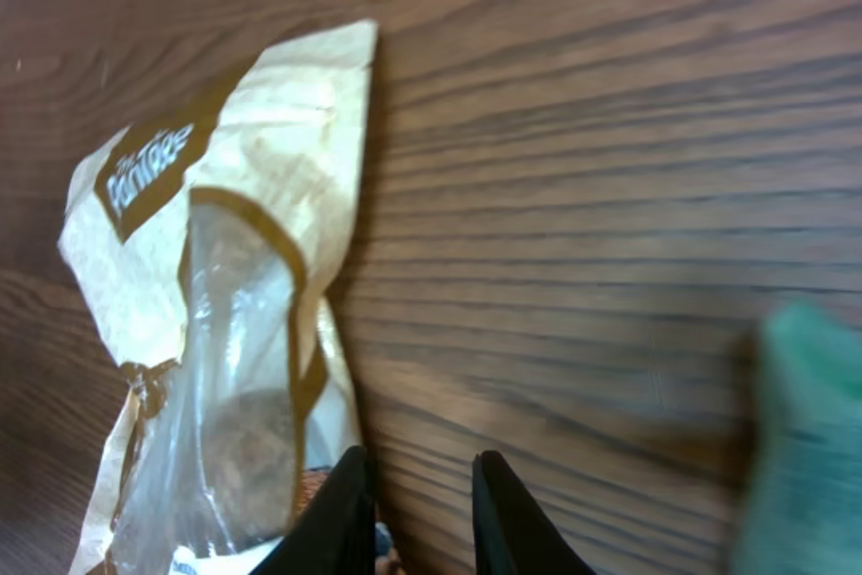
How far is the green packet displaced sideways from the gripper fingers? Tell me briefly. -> Best guess: 67 millimeters right.
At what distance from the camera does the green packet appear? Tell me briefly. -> 83 millimeters.
